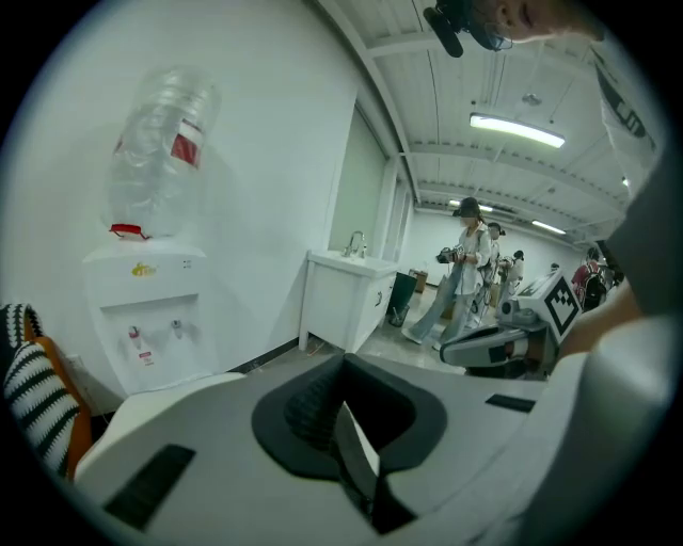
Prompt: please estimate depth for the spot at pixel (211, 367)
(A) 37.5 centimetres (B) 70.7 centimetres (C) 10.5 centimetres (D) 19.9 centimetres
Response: (A)

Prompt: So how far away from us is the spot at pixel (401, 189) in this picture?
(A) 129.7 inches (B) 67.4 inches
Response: (A)

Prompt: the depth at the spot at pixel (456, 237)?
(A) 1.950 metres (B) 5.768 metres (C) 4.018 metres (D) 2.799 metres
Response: (C)

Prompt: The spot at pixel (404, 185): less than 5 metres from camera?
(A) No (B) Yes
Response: (B)

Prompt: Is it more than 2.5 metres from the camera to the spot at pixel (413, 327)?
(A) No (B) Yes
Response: (A)

